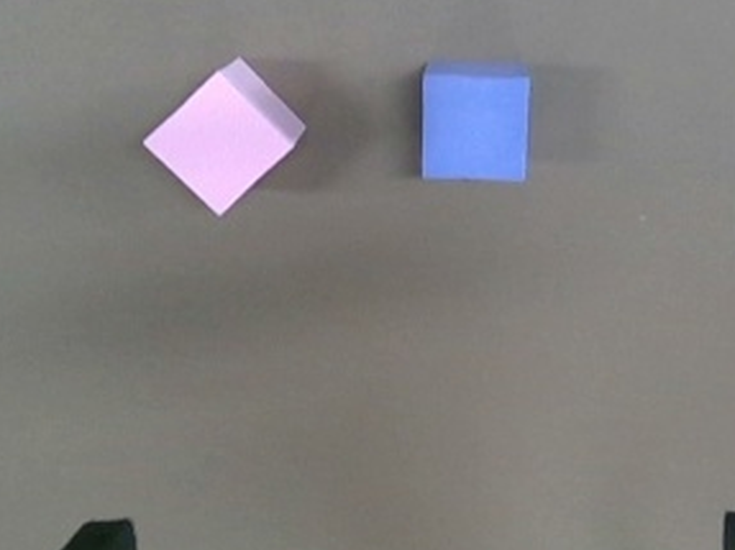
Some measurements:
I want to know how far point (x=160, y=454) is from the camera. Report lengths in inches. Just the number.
28
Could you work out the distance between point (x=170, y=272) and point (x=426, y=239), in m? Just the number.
0.17
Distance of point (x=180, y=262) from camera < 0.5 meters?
Nope.
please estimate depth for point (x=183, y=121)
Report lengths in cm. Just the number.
56
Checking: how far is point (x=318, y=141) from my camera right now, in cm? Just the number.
62
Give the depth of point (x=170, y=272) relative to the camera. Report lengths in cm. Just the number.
66
